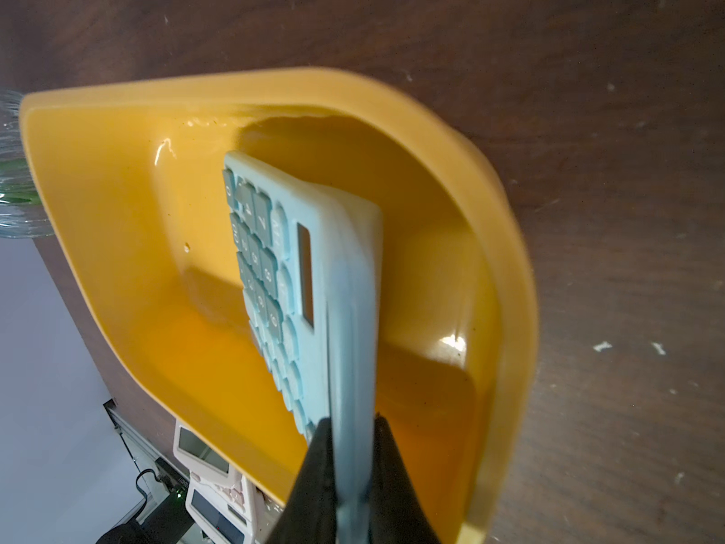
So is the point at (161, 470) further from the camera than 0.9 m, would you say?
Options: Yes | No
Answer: No
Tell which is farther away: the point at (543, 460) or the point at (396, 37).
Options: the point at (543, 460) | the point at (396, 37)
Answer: the point at (543, 460)
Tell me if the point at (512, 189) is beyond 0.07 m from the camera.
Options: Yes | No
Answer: Yes
